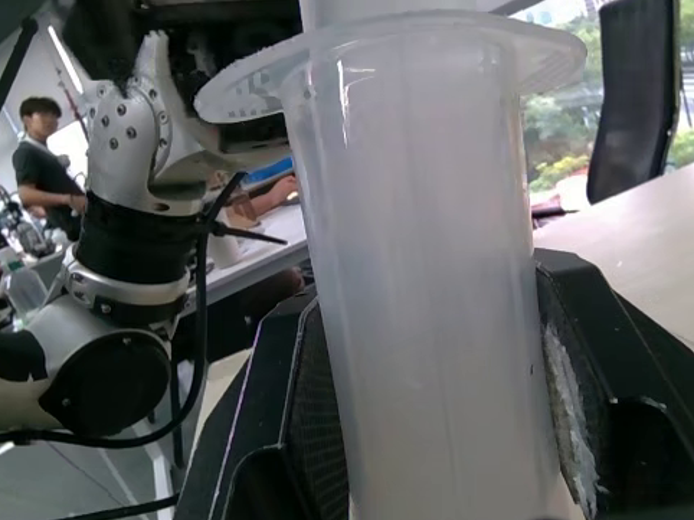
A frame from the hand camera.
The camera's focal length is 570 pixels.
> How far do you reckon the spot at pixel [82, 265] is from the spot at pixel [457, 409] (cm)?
28.5 cm
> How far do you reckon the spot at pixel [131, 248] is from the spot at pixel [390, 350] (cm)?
25.0 cm
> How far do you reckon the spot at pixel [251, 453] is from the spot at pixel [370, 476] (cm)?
2.8 cm
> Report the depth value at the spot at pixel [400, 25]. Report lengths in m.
0.072 m
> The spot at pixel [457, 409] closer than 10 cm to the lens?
yes
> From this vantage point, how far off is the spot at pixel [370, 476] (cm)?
8.3 cm
